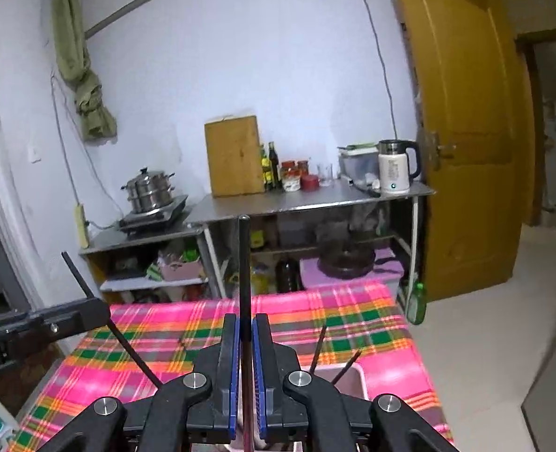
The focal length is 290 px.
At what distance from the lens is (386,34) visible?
4.506 feet

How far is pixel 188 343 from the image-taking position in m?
0.552

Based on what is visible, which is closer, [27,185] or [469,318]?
[27,185]

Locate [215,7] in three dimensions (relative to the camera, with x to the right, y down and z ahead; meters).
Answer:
(-0.317, -1.324, 1.336)

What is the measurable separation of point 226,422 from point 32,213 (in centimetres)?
146.8

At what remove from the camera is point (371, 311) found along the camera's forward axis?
22.73 inches

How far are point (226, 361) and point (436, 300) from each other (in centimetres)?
182.6

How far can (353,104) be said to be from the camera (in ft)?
5.048

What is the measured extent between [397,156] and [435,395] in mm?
1053

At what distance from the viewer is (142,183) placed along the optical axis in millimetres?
1362

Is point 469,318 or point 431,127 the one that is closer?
point 431,127

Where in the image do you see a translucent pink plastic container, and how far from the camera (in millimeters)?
[355,381], 282 millimeters

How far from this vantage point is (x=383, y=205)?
1.615 m

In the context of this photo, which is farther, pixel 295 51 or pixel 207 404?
pixel 295 51

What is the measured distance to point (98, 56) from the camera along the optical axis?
137.4 centimetres

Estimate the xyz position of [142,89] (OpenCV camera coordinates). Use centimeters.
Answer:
(-79.8, -86.5, 149.1)

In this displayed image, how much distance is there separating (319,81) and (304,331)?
4.658 feet

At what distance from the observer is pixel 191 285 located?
1.496 m
